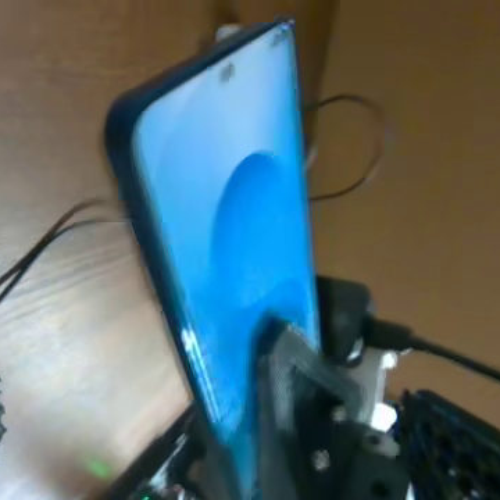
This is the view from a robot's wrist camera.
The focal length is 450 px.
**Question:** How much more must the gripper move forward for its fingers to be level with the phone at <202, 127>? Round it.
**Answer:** Approximately 0.03 m

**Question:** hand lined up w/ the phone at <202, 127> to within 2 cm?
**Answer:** No

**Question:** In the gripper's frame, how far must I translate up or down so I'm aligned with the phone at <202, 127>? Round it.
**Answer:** Up 0.05 m

